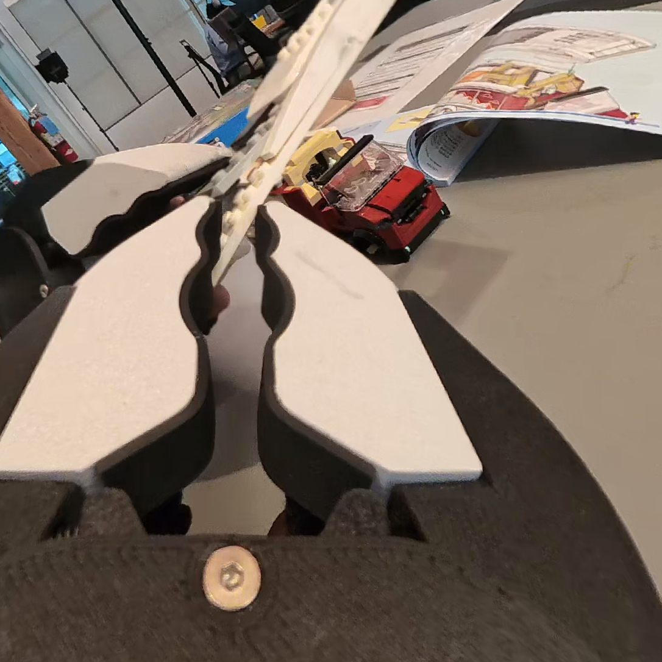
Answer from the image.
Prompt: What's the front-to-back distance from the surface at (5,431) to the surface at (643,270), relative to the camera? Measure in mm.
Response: 154

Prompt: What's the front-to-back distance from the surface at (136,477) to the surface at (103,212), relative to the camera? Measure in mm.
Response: 97

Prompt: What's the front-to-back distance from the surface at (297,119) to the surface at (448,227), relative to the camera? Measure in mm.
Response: 178

